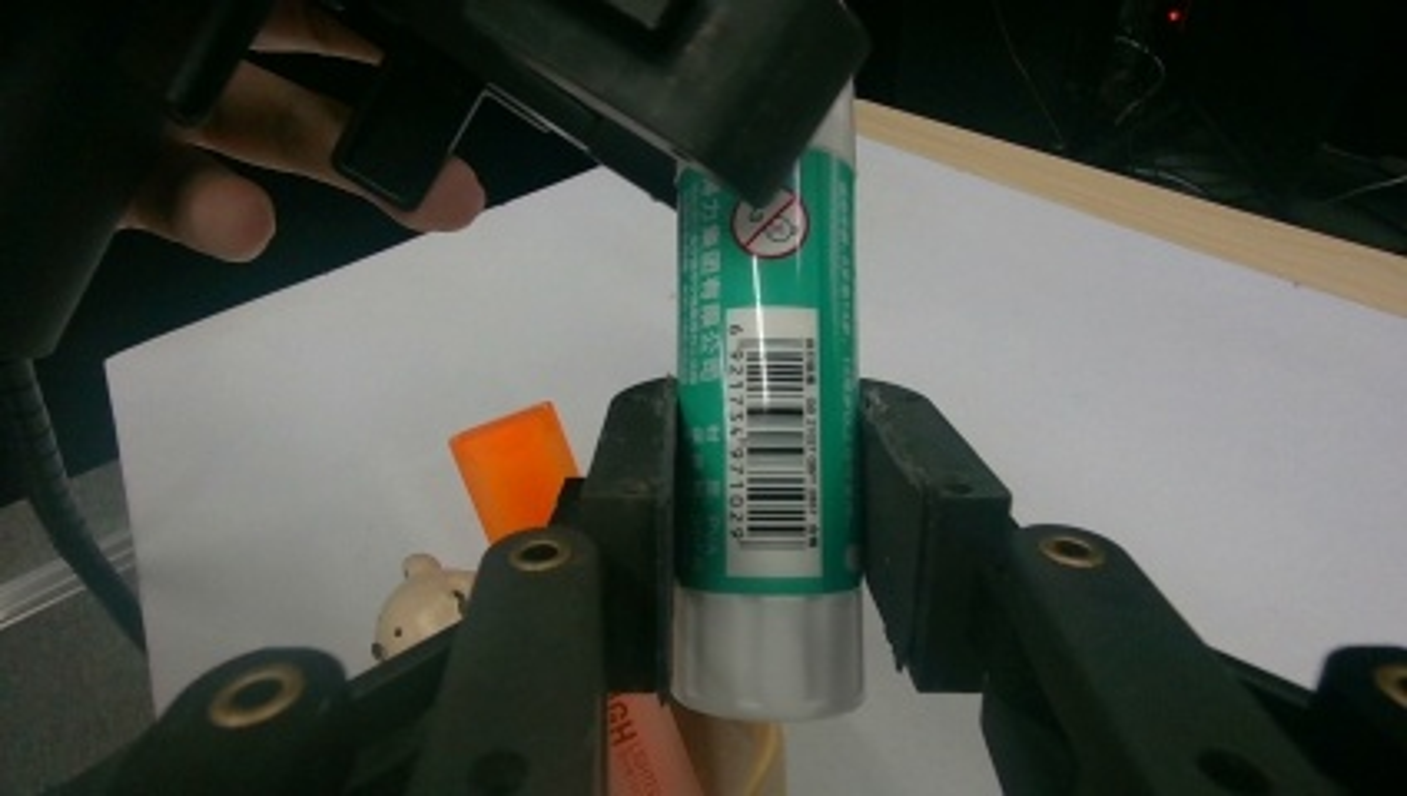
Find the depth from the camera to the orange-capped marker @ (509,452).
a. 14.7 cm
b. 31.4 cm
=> a
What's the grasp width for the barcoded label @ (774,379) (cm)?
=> 1.1 cm
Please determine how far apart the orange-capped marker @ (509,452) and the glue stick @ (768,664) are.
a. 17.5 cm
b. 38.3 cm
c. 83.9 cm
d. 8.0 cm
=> d
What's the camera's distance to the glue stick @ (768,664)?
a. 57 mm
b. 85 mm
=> b
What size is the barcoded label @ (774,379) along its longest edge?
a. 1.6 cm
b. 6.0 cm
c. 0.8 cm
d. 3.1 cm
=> d
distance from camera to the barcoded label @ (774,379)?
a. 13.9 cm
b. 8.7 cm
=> b
